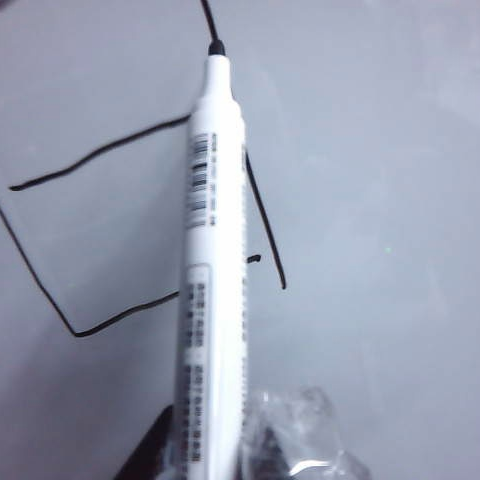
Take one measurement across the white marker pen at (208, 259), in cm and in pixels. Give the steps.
Actual span ≈ 1.4 cm
Edge pixels: (184, 258), (245, 261)
Span in the image = √((245 - 184)² + (261 - 258)²) = 61 px
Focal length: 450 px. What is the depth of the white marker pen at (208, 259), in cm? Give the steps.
Depth = focal length · actual span / span in the image = 450 · 1.4 / 61 = 10.3 cm
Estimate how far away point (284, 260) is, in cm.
17.7
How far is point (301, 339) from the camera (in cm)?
18.9
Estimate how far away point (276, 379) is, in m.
0.199
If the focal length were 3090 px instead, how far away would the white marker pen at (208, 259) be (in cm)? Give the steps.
Depth = focal length · actual span / span in the image = 3090 · 1.4 / 61 = 70.9 cm
